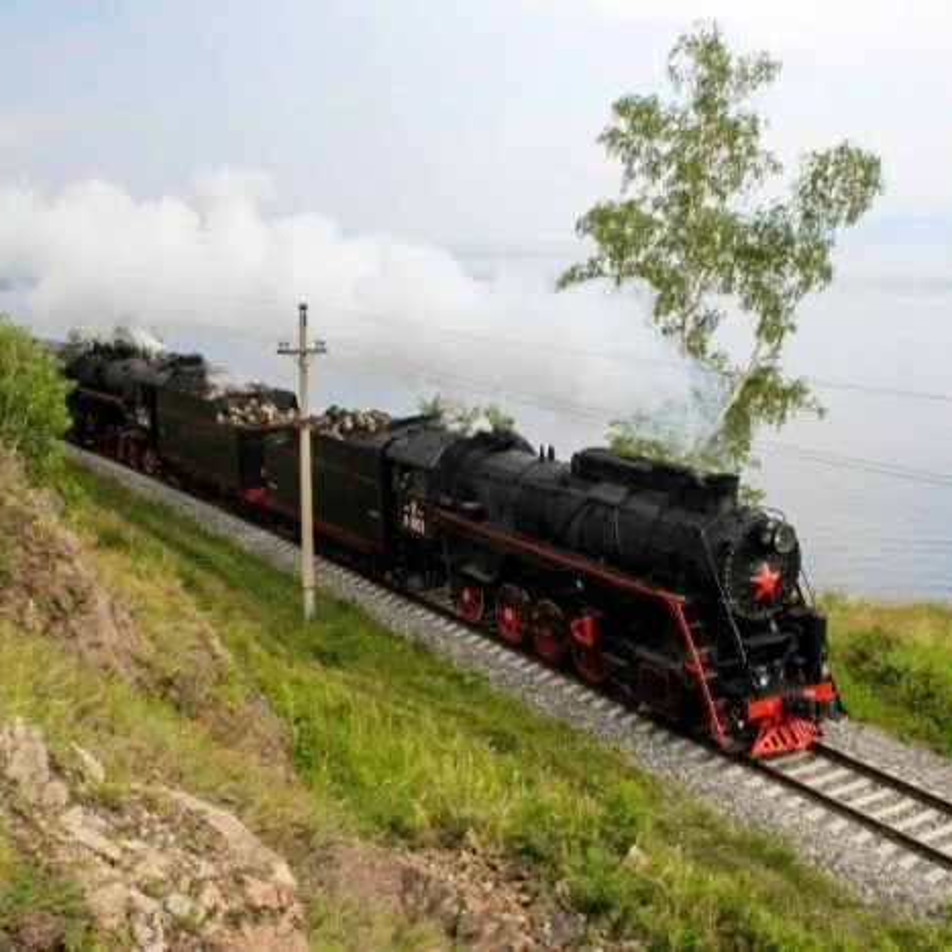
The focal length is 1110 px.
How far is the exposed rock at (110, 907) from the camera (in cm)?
591.4
